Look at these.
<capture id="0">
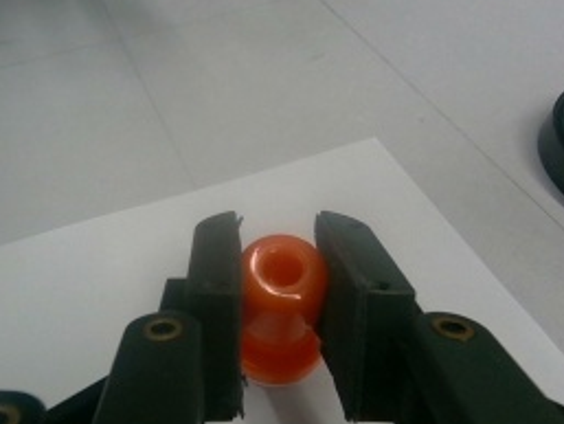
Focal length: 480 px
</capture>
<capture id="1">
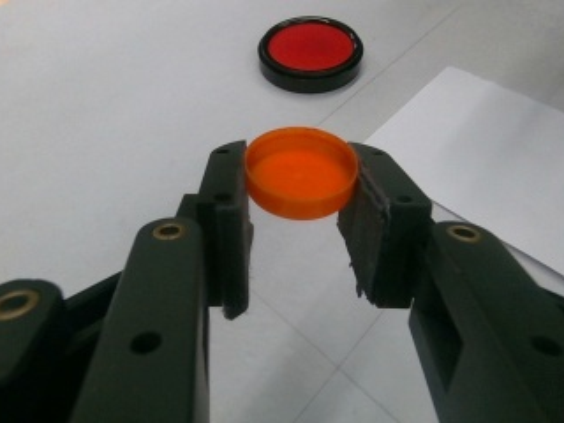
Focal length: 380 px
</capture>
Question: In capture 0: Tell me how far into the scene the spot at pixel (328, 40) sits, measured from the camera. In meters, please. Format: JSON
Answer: {"answer_m": 0.202}

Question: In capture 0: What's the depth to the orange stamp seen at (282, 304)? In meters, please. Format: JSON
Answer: {"answer_m": 0.079}

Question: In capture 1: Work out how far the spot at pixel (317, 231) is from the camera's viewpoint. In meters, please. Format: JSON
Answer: {"answer_m": 0.186}

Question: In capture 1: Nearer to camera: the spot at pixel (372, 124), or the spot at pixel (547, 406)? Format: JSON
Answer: {"answer": "spot at pixel (547, 406)"}

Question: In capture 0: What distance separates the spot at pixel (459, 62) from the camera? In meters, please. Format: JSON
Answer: {"answer_m": 0.196}

